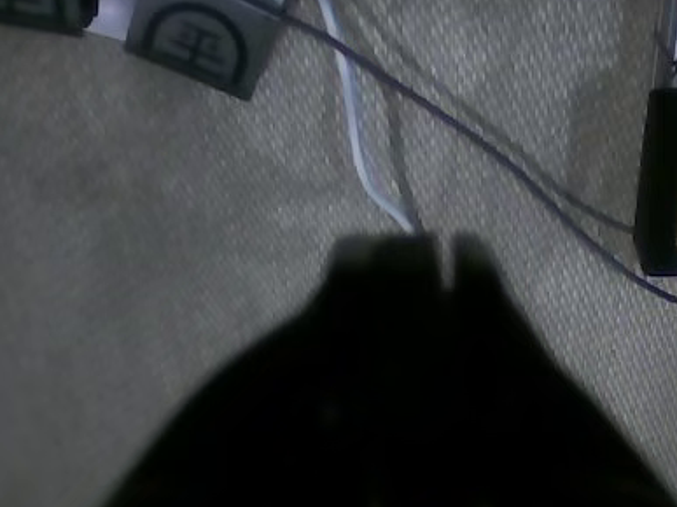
**Question:** If I'm looking through this camera, how far away is the surface at (x=175, y=32), in inches?
**Answer:** 21.1 inches

**Question:** If I'm looking through this camera, how far away is the surface at (x=390, y=119), in inches?
**Answer:** 23.3 inches

**Question:** If I'm looking through this camera, how far away is the surface at (x=562, y=156), in inches?
**Answer:** 23.2 inches

**Question:** If I'm looking through this camera, how far away is the surface at (x=557, y=298), in inches?
**Answer:** 25.8 inches

**Question:** If I'm looking through this camera, how far away is the surface at (x=125, y=378), in inches?
**Answer:** 26.4 inches

**Question:** If I'm looking through this camera, how far away is the surface at (x=560, y=303), in inches?
**Answer:** 25.9 inches

**Question:** Tell me how far it is between the surface at (x=390, y=119) and the surface at (x=125, y=378). (in inches)
**Answer:** 10.2 inches

**Question:** So how far is the surface at (x=560, y=303) from the surface at (x=175, y=32), in inches?
**Answer:** 12.3 inches

